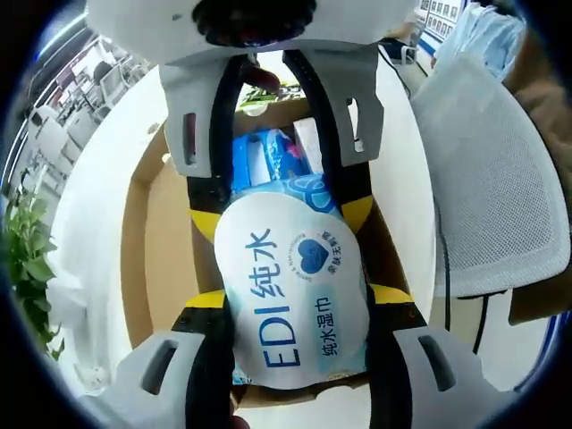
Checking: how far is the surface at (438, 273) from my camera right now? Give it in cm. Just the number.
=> 19.5
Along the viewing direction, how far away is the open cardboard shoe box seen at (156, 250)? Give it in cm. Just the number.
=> 17.8
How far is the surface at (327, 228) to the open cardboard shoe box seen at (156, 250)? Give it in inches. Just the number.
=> 8.0
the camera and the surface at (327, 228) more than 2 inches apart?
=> Yes
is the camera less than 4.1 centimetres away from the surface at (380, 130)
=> No
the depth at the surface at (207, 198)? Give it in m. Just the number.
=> 0.099
